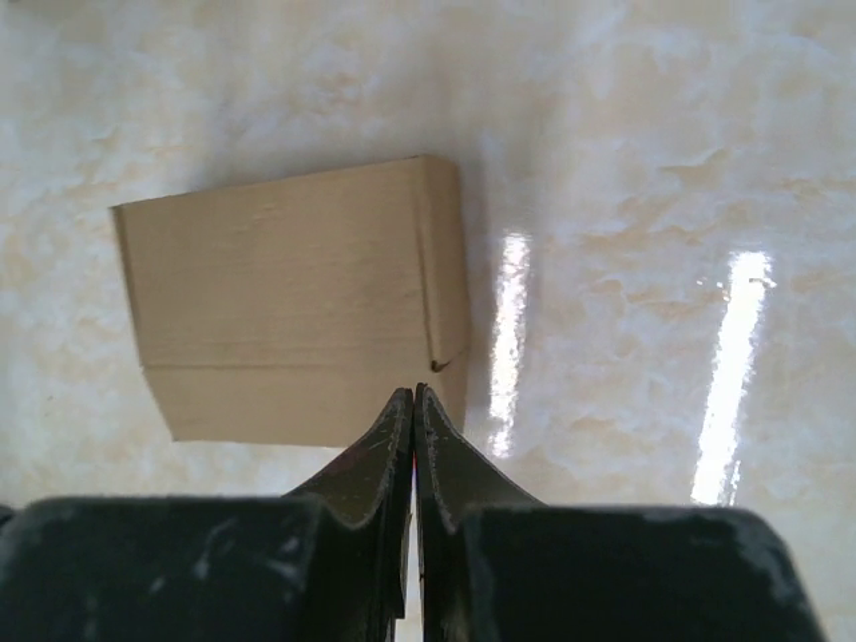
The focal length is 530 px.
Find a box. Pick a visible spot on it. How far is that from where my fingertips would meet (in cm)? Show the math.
Where the fingertips would meet: pixel (414, 396), depth ~ 14.9 cm
Box: pixel (292, 300), depth ~ 25.1 cm
Ahead = object depth - fingertip depth = 25.1 - 14.9 = 10.2 cm
Right of the fingertips ~ -6.1 cm
Down from the fingertips ~ -3.2 cm
Distance = sqrt(ahead**2 + right**2 + down**2) = sqrt(10.2**2 + (-6.1)**2 + (-3.2)**2) = 12.3 cm
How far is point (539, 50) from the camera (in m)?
0.24
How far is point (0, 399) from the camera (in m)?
0.43
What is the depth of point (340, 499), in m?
0.07
